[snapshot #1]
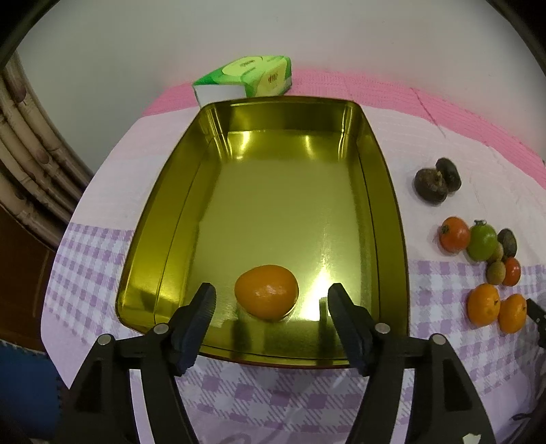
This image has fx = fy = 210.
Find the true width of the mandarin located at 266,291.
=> 1.5 inches.
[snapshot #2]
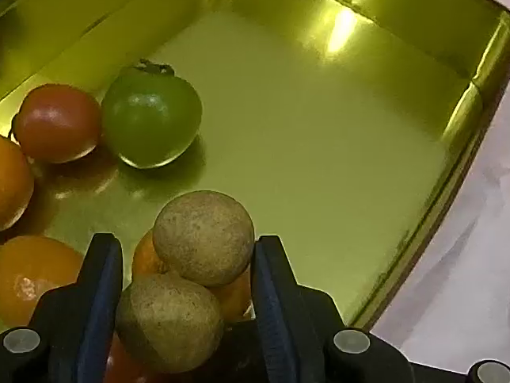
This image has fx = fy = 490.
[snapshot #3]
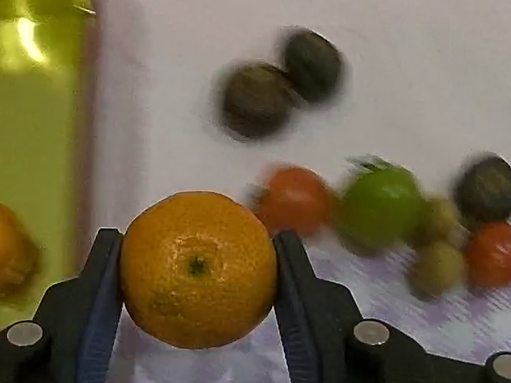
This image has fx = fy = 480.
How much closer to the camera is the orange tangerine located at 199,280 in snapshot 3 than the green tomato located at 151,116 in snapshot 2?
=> 2.9 inches.
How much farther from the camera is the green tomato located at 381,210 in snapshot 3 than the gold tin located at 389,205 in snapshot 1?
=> 2.3 inches.
